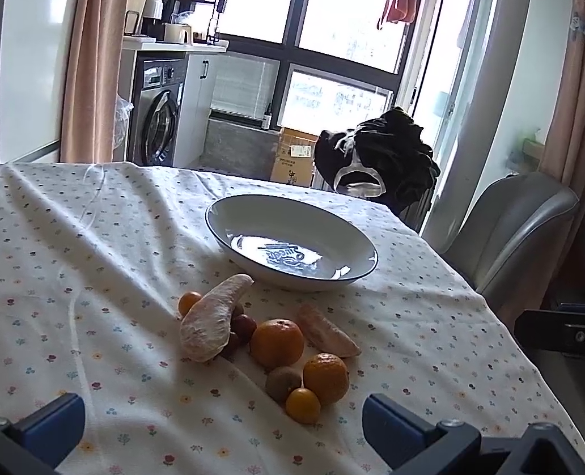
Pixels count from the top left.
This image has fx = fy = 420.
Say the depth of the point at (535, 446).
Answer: about 7.6 cm
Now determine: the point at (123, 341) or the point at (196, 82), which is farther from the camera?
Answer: the point at (196, 82)
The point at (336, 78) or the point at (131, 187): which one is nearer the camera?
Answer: the point at (131, 187)
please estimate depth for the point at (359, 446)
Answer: about 28.3 cm
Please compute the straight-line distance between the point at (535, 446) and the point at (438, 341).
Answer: about 38.4 cm
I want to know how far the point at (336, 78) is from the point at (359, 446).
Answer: about 291.0 cm
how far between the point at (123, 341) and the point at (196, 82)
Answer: about 240.8 cm
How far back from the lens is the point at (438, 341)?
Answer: about 43.9 cm
